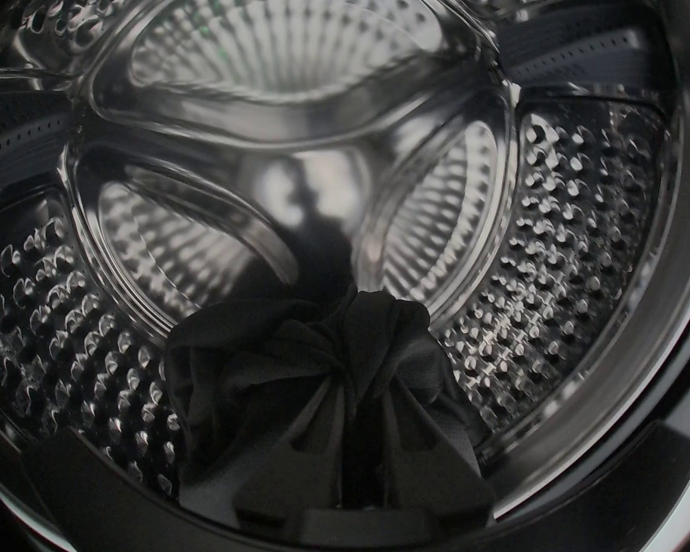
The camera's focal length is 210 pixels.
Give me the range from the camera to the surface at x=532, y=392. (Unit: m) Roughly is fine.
0.17 m
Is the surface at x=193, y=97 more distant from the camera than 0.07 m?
Yes
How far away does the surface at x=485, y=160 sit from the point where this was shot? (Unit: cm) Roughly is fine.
22 cm
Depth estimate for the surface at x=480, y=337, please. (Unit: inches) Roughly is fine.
10 in
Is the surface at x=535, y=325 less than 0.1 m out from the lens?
No
